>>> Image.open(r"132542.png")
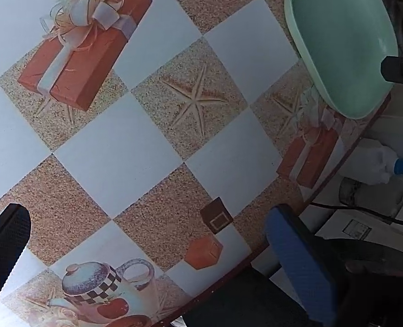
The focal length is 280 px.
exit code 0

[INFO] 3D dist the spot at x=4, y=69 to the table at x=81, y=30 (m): 0.051
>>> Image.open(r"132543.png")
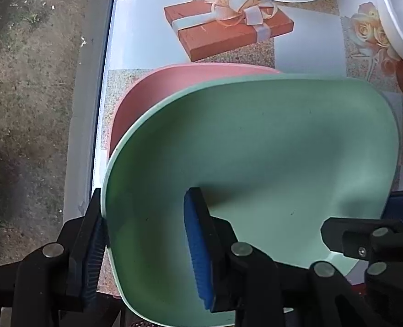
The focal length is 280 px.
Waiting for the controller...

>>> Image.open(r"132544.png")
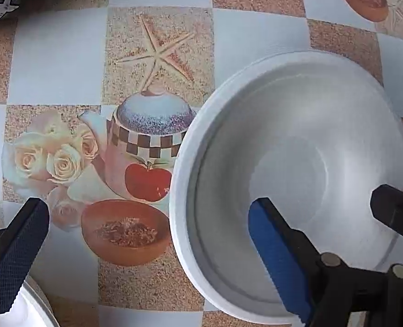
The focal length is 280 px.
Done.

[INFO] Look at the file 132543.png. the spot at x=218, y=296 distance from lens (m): 0.071
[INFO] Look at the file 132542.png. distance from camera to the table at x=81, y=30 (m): 0.137
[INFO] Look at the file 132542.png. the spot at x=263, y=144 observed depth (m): 0.199
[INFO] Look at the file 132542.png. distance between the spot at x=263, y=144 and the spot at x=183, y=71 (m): 0.077
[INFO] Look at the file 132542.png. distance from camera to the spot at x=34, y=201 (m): 0.150
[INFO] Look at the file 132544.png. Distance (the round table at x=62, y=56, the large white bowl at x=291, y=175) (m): 0.164
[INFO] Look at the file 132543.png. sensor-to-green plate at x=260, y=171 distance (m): 0.126
